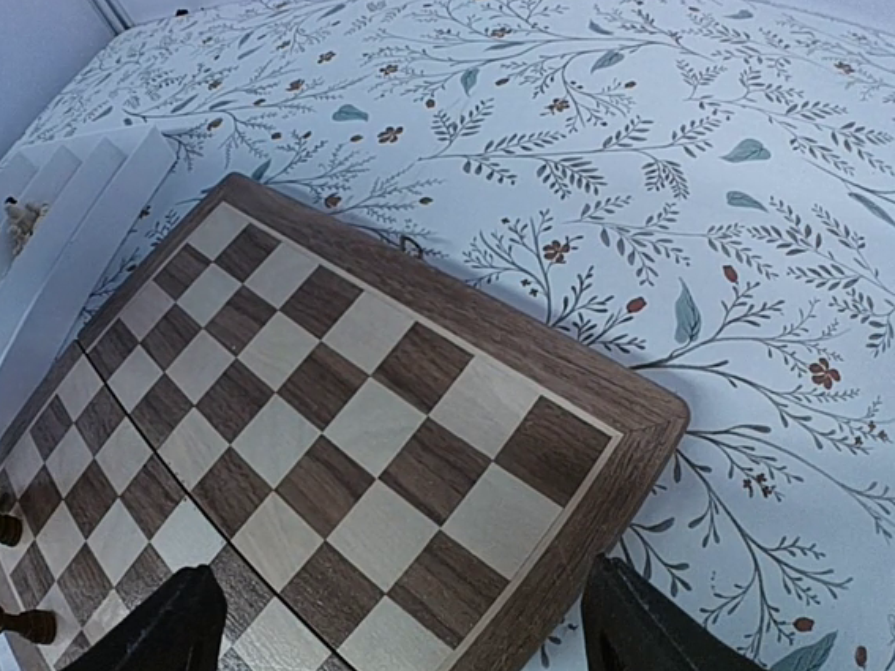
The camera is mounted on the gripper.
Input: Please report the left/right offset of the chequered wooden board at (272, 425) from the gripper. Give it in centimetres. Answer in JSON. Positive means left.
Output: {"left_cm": 5.0}
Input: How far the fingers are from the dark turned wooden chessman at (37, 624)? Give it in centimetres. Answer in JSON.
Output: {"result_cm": 20.9}
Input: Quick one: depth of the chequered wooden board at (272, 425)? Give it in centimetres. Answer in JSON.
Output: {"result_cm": 21.5}
